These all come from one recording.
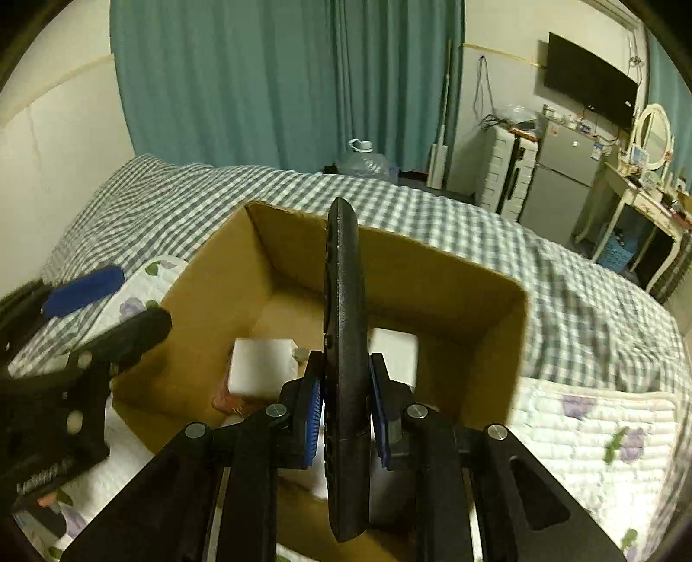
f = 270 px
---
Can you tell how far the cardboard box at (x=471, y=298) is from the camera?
about 17.0 cm
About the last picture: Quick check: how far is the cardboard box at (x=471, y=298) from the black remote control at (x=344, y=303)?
about 11.0 cm
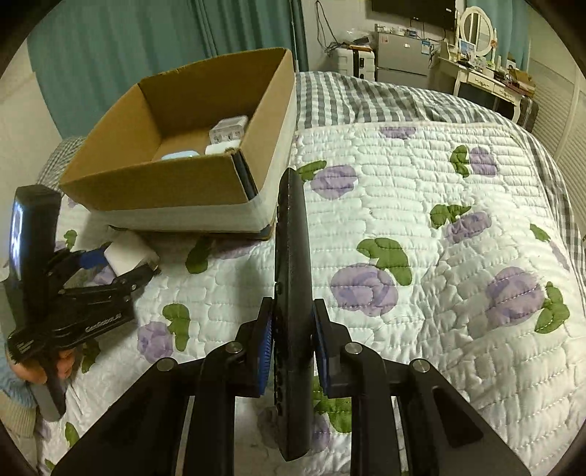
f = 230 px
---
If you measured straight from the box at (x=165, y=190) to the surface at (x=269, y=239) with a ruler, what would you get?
about 9.6 cm
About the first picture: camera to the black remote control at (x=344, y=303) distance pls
about 10.5 cm
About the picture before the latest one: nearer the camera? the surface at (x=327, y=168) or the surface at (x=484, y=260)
the surface at (x=484, y=260)
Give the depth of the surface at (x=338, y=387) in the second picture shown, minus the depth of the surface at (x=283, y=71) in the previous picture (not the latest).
-104.3 cm
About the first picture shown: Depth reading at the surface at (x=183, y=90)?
about 69.9 cm
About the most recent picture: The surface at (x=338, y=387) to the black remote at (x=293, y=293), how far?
about 4.8 cm
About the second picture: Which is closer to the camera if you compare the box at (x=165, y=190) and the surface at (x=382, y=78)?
the box at (x=165, y=190)
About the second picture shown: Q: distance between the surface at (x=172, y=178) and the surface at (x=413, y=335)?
about 18.7 cm
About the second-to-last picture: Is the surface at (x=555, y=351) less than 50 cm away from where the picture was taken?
yes
